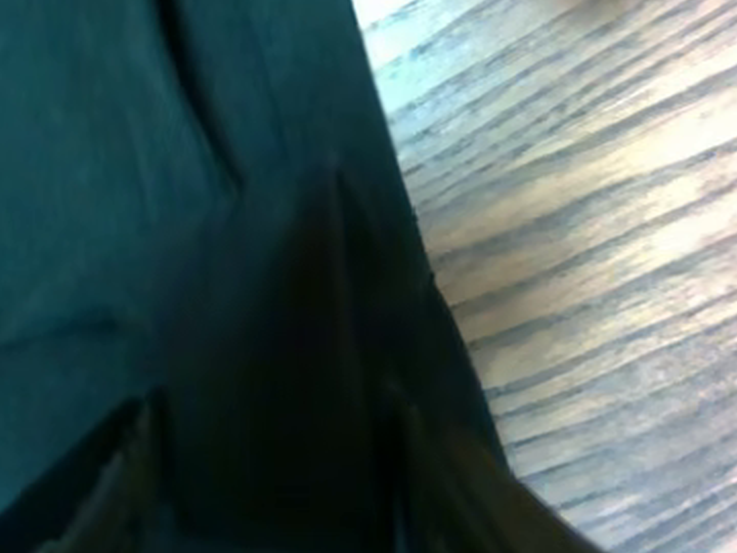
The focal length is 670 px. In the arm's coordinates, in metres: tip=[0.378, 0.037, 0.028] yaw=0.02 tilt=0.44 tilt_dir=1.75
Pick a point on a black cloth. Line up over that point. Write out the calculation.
Black cloth: pixel (7, 132)
Where the gripper would land: (290, 370)
Error right in the picture ≈ -0.060 m
Error up in the picture ≈ 0.047 m
Picture right, in the arm's axes = (cos(yaw), sin(yaw)) = (cos(0.02), sin(0.02)) = (1.000, 0.020)
Picture up, in the arm's axes = (-sin(yaw), cos(yaw)) = (-0.020, 1.000)
Move = error right × picture right + error up × picture up = -0.060 × (1.000, 0.020) + 0.047 × (-0.020, 1.000) = (-0.061, 0.046) m
Goal = tip + move = (0.378, 0.037) + (-0.061, 0.046) = (0.317, 0.083) m
Length of the move = √((-0.061)² + 0.046²) = 0.076 m
Lined up before moving (within 0.02 m)? 0.076 ≥ 0.02, so no
